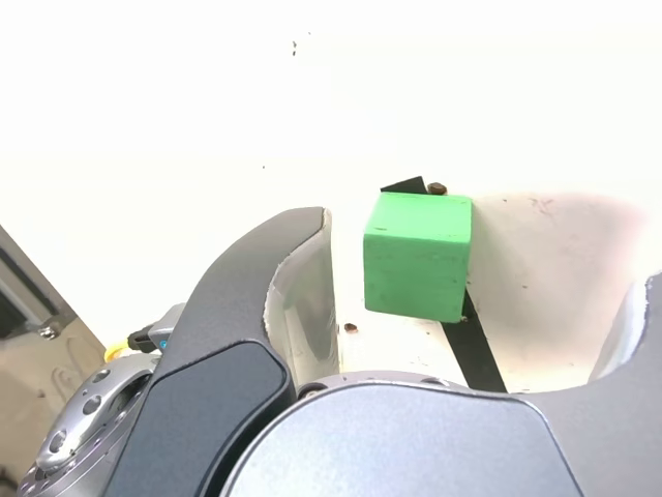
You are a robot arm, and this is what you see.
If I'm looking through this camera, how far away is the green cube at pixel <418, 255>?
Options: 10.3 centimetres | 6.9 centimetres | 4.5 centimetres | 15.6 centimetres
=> 15.6 centimetres
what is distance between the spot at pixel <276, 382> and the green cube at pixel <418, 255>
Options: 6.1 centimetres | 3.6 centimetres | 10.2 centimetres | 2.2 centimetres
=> 10.2 centimetres
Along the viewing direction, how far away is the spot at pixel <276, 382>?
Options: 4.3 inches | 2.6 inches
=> 2.6 inches
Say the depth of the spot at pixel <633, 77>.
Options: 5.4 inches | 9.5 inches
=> 5.4 inches
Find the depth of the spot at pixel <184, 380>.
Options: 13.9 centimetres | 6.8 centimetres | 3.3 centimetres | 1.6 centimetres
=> 6.8 centimetres
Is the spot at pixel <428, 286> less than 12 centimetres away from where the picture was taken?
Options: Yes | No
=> No
